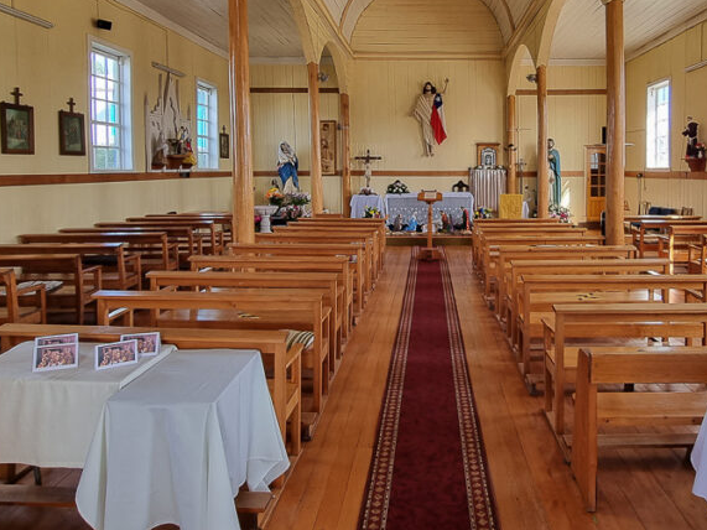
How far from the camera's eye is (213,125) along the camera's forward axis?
13.5m

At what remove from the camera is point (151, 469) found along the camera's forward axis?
2.27 m

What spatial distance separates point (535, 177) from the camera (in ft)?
47.2

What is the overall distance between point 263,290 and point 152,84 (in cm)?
769

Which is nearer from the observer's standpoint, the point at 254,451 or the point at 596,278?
the point at 254,451

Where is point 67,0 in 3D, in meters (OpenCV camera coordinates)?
(-3.56, -3.36, 8.29)

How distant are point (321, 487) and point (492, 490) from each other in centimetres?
78

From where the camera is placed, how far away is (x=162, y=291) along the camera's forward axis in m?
4.01

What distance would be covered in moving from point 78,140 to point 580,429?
780cm

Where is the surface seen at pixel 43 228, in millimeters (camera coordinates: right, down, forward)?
(-3632, -465, 8056)

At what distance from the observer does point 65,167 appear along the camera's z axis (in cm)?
844

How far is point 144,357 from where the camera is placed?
8.89 ft

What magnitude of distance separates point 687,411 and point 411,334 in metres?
2.99

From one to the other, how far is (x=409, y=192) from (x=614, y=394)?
469 inches

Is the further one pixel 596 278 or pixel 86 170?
pixel 86 170

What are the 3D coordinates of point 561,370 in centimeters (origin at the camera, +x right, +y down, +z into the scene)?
(110, 56, 324)

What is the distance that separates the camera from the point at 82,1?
28.3ft

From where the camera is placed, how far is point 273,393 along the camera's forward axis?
3.17 m

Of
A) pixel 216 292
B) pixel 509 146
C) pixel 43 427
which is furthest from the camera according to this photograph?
pixel 509 146

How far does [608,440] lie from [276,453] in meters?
1.58

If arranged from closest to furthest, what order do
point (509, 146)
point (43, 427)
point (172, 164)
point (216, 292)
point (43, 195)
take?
point (43, 427), point (216, 292), point (43, 195), point (172, 164), point (509, 146)

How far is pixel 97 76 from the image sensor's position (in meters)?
9.25

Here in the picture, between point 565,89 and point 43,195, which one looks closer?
point 43,195
